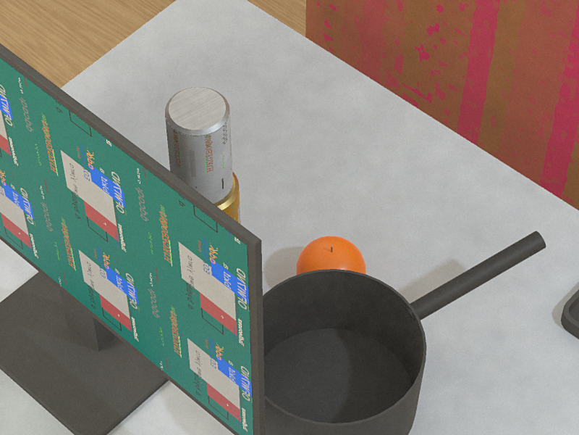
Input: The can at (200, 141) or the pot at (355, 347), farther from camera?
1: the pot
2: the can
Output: 1: the pot
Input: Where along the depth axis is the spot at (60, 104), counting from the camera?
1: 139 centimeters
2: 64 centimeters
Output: 1: 139 centimeters
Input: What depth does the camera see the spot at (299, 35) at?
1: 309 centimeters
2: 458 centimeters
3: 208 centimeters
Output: 3: 208 centimeters
